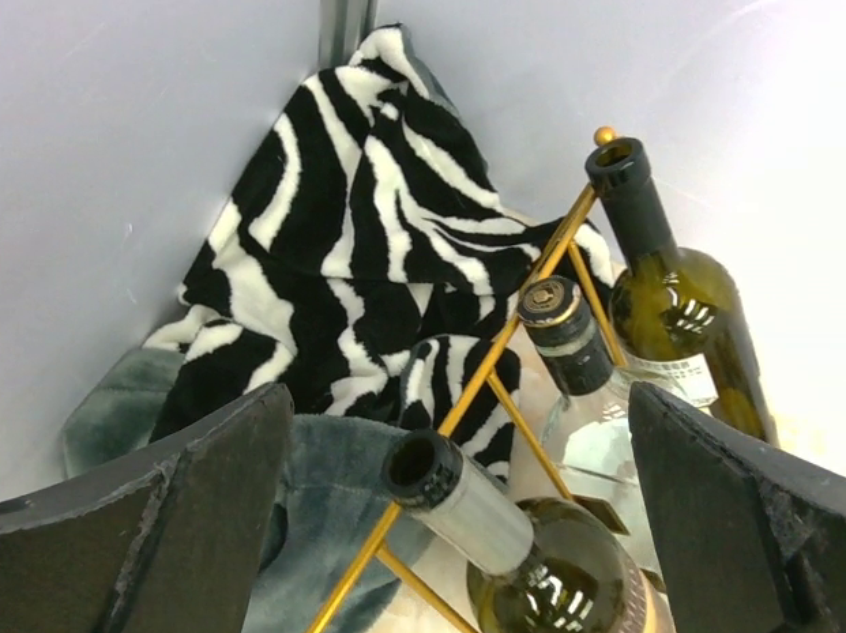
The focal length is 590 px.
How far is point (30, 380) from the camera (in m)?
0.307
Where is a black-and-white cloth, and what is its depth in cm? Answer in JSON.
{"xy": [365, 259], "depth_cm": 41.2}
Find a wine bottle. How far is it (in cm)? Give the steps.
Pixel: (561, 592)
Opposite edges: (468, 596), (581, 508)
Apparent size = √((581 - 468)² + (596 - 508)²) = 143 px
Real size ≈ 6.3 cm
Depth = focal length × real size / apparent size = 590 × 6.3 / 143 = 26.0 cm
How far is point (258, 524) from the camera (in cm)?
12.7
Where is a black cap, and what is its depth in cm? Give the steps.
Pixel: (421, 474)
Opposite edges: (393, 497), (450, 441)
Apparent size = √((450 - 393)² + (497 - 441)²) = 80 px
Real size ≈ 2.7 cm
Depth = focal length × real size / apparent size = 590 × 2.7 / 80 = 19.9 cm
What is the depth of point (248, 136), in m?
0.421
